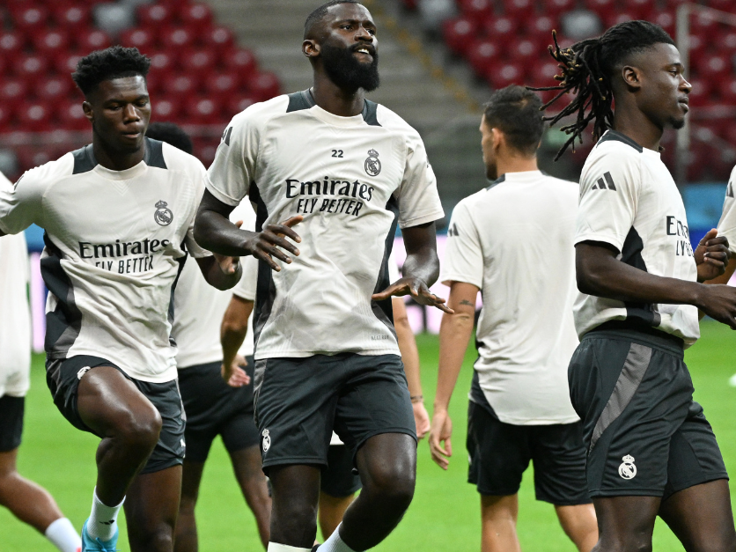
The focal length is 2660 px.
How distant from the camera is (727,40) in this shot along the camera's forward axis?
46.7 metres

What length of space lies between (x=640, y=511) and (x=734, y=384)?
1936 cm

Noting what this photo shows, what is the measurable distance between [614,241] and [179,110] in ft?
123

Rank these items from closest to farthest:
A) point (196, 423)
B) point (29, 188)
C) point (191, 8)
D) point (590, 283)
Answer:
point (590, 283) < point (29, 188) < point (196, 423) < point (191, 8)

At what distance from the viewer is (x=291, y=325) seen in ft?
31.4

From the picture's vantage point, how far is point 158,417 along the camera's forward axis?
400 inches

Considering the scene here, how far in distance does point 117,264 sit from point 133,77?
0.76 metres

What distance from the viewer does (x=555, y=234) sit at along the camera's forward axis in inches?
464

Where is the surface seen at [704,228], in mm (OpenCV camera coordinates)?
(4489, -634, 35411)

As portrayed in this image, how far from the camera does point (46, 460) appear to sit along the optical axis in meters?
22.1

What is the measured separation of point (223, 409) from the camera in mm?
13196

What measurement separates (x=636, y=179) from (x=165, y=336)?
10.3 ft

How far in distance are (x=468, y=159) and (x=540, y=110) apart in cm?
2592

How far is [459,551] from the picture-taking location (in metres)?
15.7

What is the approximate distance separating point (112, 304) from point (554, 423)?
6.93 feet

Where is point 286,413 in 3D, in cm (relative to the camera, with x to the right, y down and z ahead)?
(-29, 49, 948)

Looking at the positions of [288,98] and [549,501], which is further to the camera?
[549,501]

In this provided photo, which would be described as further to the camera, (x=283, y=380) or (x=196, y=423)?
(x=196, y=423)

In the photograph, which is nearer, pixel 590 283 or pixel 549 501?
pixel 590 283

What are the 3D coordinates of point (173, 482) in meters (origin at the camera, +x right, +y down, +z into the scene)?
(-0.80, 0.85, 10.97)

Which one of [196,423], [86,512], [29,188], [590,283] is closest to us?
[590,283]

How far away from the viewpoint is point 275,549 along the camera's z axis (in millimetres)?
9224

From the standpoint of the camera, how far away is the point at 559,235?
11790 millimetres
